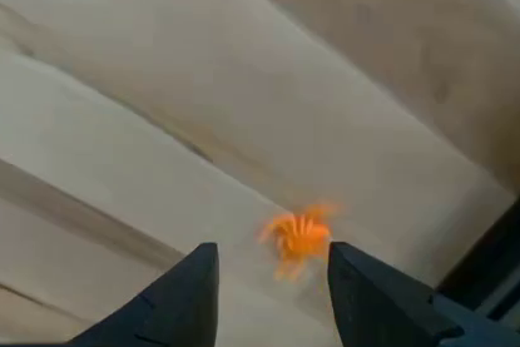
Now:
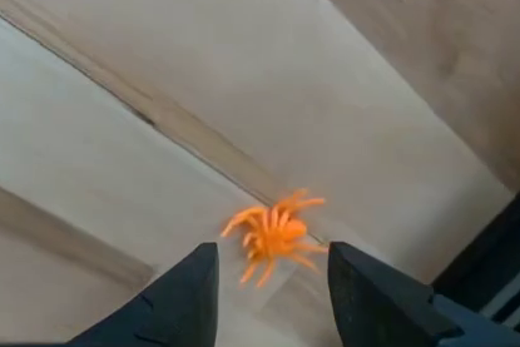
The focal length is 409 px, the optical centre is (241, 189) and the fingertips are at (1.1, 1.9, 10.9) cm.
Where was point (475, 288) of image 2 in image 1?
[479, 284]
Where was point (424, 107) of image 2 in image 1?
[424, 128]
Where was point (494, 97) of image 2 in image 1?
[486, 113]
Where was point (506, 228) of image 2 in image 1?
[510, 227]
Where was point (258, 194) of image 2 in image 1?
[287, 205]
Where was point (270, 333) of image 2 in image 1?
[304, 321]
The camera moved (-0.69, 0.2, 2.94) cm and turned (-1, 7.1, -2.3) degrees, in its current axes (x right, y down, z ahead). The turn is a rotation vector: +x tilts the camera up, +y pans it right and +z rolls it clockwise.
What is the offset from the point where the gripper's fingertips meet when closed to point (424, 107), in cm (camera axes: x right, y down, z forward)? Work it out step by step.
Same point in image 1: (424, 128)
Lens distortion: small
With the camera's turn undone = (424, 128) rotated by (1, -7.1, 2.3) degrees = (369, 130)
Shift in x = 369 - 424 = -55 px
Pixels from centre = 369 - 241 = 128 px
Depth = (focal length · move right - pixels from centre · move ahead) / shift = (409 · (-0.69) - 128 · 2.94) / (-55) = (-282.21 - 376.32) / (-55) = -658.53 / (-55) = 12.0 cm
Right of the camera = (x - centre x) · depth / focal length = (424 - 241) · 12.0 / 409 = 5.4 cm
Down from the camera = (y - centre y) · depth / focal length = (107 - 189) · 12.0 / 409 = -2.4 cm
Offset = (right, down, depth) - fingertips = (5.4, -2.4, 12.0) - (1.1, 1.9, 10.9) = (4.3, -4.3, 1.1) cm
Between the fingers? no
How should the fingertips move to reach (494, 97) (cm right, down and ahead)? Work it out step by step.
Same point in image 1: (486, 113)
Lens distortion: small
With the camera's turn undone = (486, 113) rotated by (1, -7.1, 2.3) degrees = (425, 119)
Shift in x = 425 - 494 = -69 px
Pixels from centre = 425 - 241 = 184 px
Depth = (focal length · move right - pixels from centre · move ahead) / shift = (409 · (-0.69) - 184 · 2.94) / (-69) = (-282.21 - 540.96) / (-69) = -823.17 / (-69) = 11.9 cm
Right of the camera = (x - centre x) · depth / focal length = (494 - 241) · 11.9 / 409 = 7.4 cm
Down from the camera = (y - centre y) · depth / focal length = (97 - 189) · 11.9 / 409 = -2.7 cm
Offset = (right, down, depth) - fingertips = (7.4, -2.7, 11.9) - (1.1, 1.9, 10.9) = (6.3, -4.6, 1.0) cm
Between the fingers? no
